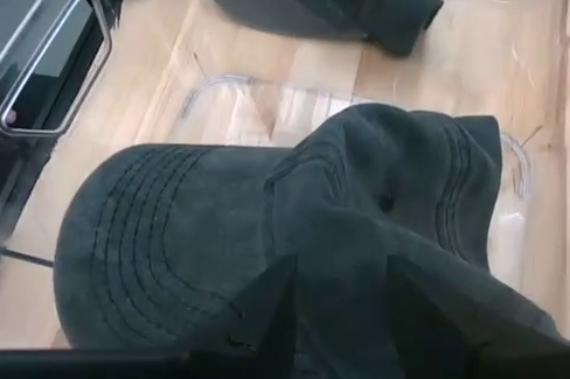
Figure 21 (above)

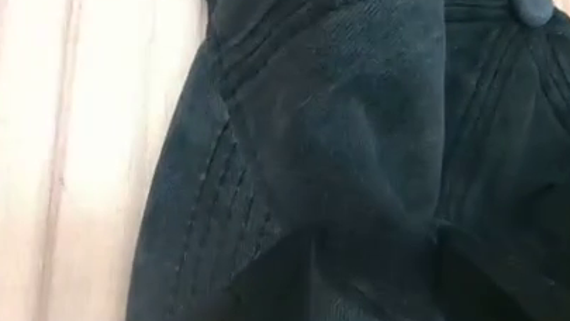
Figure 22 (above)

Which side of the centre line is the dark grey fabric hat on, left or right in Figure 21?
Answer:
Right.
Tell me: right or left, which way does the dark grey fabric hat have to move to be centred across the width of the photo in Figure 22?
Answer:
Left.
